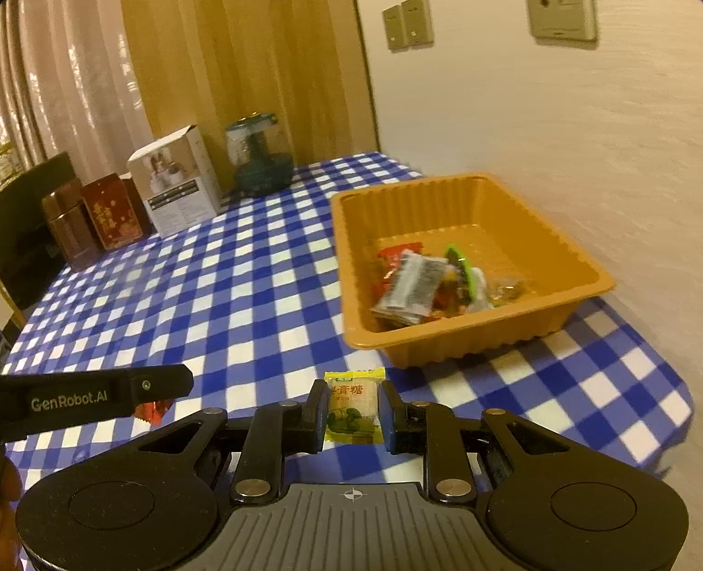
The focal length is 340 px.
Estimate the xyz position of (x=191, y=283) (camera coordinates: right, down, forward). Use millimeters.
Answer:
(-226, -5, 450)

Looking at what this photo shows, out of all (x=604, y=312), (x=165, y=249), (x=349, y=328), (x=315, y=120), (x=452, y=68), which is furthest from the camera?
(x=315, y=120)

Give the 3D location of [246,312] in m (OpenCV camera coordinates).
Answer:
(-0.118, 0.029, 0.372)

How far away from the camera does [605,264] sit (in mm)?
272

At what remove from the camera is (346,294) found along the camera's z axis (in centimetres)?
25.8

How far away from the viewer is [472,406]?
0.228 metres

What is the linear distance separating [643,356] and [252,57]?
32.43 inches

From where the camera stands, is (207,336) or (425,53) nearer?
(207,336)

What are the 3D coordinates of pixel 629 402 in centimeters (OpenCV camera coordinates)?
(21.8, 8.7, 19.0)

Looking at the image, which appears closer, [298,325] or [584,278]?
[584,278]

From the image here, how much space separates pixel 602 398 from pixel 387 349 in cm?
17.7

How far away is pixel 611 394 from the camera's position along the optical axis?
0.201 m

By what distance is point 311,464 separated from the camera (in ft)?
0.698

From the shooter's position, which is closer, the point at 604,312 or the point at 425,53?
the point at 604,312

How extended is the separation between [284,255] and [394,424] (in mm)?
390

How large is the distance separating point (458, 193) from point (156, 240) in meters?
0.578

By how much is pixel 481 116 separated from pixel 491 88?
0.049 meters

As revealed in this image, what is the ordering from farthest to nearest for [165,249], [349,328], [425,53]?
1. [165,249]
2. [425,53]
3. [349,328]

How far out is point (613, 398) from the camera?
0.648ft

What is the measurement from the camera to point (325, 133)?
2.456 feet

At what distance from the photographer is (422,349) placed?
0.241 meters

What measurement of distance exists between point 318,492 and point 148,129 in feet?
5.580

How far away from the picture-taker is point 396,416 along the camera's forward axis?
9.5 cm
